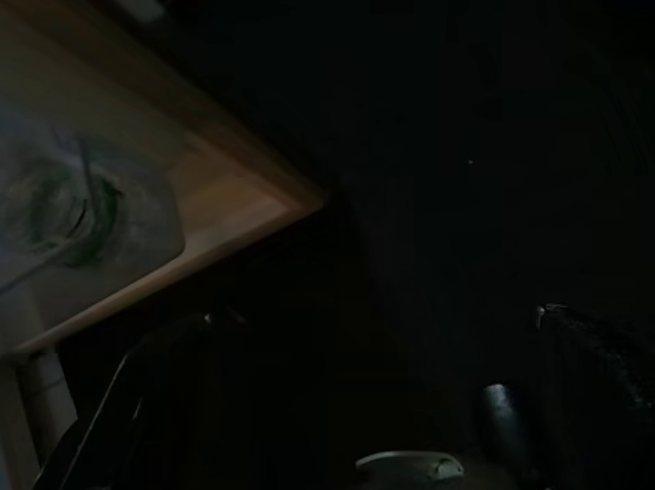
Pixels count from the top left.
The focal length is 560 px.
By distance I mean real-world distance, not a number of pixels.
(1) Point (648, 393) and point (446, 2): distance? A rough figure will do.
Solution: Approximately 67 centimeters.
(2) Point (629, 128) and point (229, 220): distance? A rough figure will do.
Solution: Approximately 44 centimeters.
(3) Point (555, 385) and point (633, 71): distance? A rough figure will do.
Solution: Approximately 59 centimeters.
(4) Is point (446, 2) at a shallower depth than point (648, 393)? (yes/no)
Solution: No.
